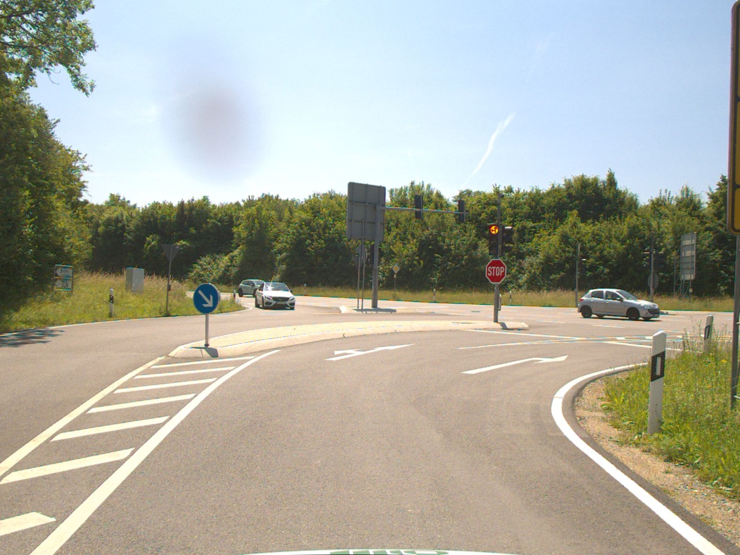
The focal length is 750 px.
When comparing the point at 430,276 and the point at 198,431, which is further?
the point at 430,276

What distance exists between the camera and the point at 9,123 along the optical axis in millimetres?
23873

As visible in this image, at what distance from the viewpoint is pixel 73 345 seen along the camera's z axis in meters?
16.2

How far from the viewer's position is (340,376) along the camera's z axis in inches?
455

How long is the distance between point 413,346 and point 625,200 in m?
64.8

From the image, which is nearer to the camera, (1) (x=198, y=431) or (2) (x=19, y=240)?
(1) (x=198, y=431)

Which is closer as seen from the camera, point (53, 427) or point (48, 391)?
point (53, 427)

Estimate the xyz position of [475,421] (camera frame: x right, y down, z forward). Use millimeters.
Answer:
(1130, 1460, 8016)

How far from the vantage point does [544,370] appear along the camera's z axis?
520 inches

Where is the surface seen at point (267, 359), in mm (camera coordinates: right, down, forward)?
(-1931, 1467, 14026)

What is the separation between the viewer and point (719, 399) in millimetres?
9635

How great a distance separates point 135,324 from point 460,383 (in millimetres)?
15040

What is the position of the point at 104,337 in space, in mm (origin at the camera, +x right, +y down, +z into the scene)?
(-6599, 1435, 18433)

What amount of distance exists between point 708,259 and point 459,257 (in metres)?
22.7

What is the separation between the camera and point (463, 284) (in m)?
73.3

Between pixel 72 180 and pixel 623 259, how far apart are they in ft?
158

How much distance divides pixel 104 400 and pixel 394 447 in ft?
13.5

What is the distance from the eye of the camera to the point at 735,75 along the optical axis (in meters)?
8.23

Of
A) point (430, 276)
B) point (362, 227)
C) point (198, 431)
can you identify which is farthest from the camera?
point (430, 276)

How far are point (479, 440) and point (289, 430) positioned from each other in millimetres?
1867

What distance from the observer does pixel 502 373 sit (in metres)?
12.4

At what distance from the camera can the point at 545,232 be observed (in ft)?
247

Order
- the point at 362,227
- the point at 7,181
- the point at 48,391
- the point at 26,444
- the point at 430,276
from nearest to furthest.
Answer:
the point at 26,444 < the point at 48,391 < the point at 7,181 < the point at 362,227 < the point at 430,276
